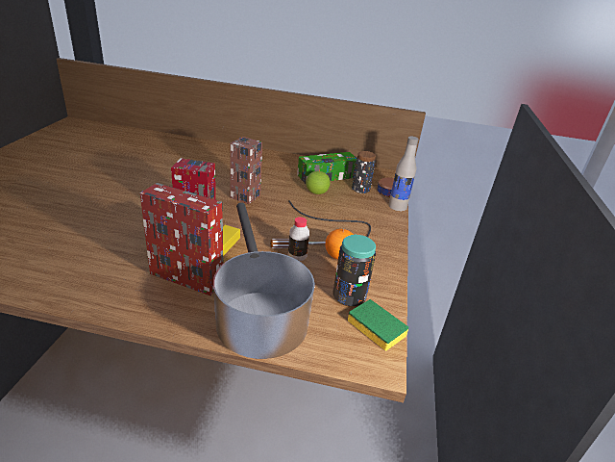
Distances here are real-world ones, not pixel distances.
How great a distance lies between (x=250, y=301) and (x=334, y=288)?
0.634 ft

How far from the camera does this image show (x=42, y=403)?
1.76 meters

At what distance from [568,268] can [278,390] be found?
1319 millimetres

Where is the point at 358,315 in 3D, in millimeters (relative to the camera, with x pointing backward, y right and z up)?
(-954, 110, -180)

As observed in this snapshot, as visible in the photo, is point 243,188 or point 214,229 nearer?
point 214,229

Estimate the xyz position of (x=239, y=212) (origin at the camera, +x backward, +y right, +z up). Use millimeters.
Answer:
(-1055, -160, 44)

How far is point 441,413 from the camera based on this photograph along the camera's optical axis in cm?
178.6

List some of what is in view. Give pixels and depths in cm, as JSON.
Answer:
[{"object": "jar", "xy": [363, 171], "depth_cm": 144.4}, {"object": "box", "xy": [245, 169], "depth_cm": 130.7}, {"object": "bottle", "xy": [404, 177], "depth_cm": 135.3}]

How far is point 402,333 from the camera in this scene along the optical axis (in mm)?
925

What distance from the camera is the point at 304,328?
890 mm

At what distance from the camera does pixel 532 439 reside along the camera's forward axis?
3.183ft

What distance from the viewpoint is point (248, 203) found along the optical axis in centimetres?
136.1

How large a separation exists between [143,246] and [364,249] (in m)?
0.57

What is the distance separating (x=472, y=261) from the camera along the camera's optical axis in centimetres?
174.4

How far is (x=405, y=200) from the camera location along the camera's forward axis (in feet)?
4.58

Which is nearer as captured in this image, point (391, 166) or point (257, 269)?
point (257, 269)

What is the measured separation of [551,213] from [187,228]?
0.86m

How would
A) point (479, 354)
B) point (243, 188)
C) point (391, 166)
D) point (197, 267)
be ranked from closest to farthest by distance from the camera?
1. point (197, 267)
2. point (243, 188)
3. point (479, 354)
4. point (391, 166)
